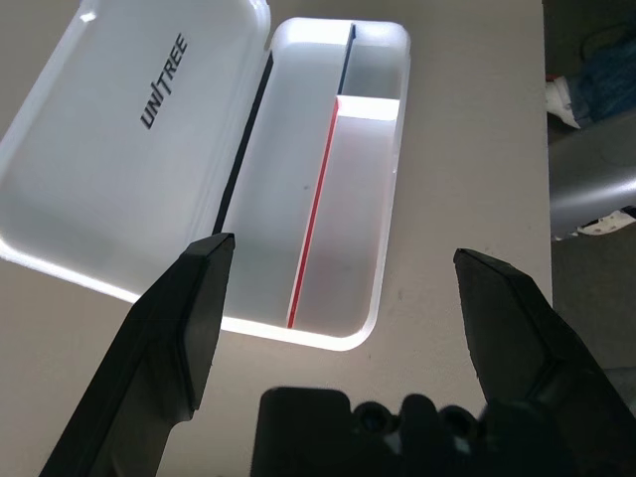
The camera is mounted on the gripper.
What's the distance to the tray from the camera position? Approximately 207 mm.
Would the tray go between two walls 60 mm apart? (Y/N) N.
